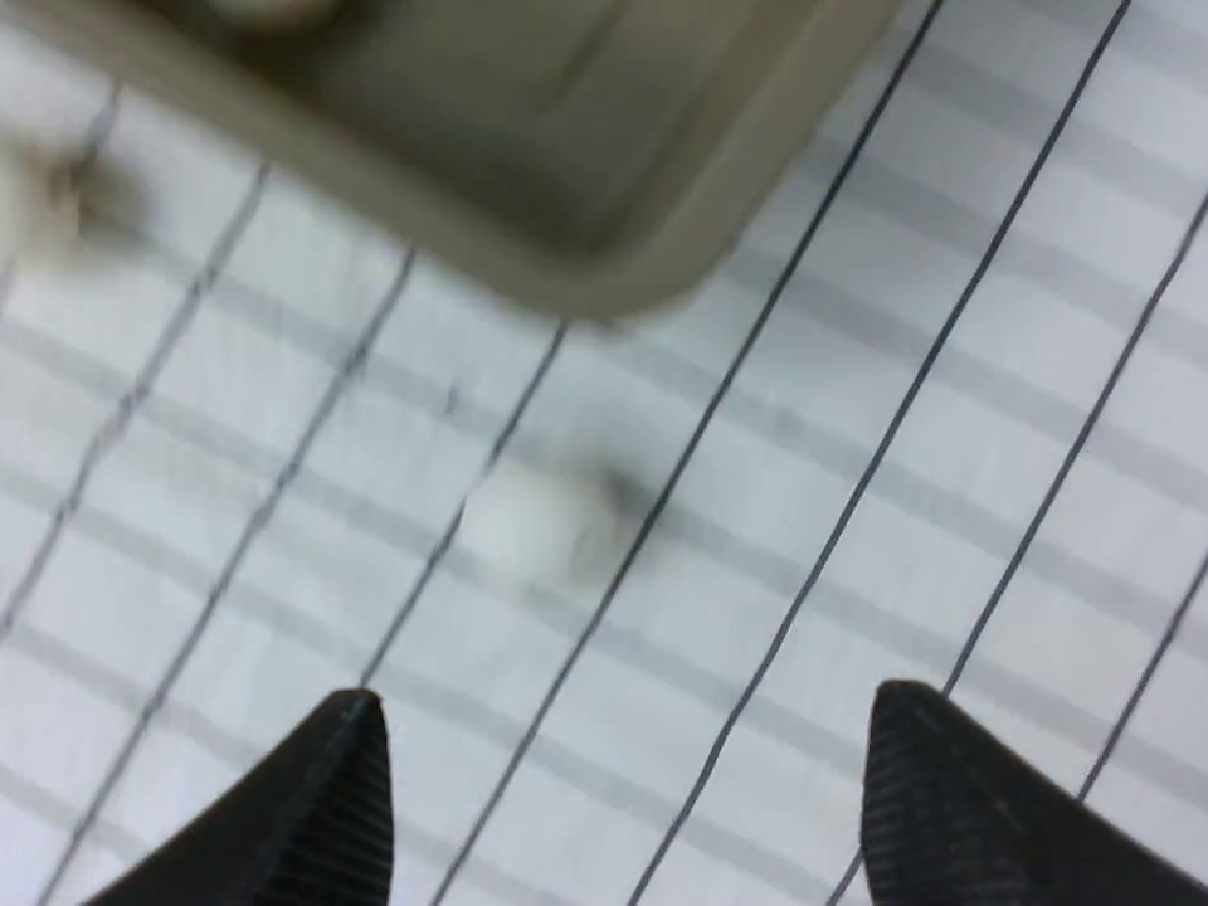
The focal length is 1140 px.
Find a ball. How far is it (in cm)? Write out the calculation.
Position in the image: (542, 511)
Opposite edges: (462, 515), (617, 533)
Span in pixels = sqrt((617 - 462)^2 + (533 - 515)^2) = 156 px
True span: about 4.4 cm
Depth = focal length * true span / span in pixels = 1140 * 4.4 / 156 = 32.2 cm
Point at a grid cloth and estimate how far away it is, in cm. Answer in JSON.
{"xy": [984, 432], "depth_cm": 33.1}
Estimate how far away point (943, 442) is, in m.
0.33
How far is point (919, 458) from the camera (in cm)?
33.1
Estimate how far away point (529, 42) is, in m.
0.34
